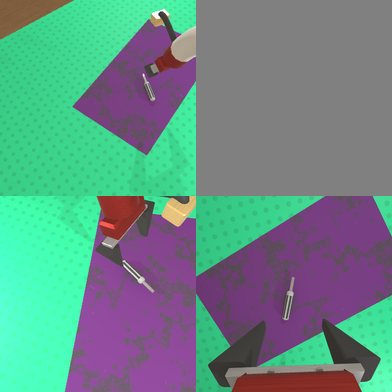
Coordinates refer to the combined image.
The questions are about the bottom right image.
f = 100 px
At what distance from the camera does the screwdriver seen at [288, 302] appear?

228 mm

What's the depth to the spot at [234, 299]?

246 mm

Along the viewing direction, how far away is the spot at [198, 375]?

267 mm

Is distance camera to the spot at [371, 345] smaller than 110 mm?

no

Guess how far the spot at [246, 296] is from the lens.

245 mm

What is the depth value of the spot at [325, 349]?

254 mm

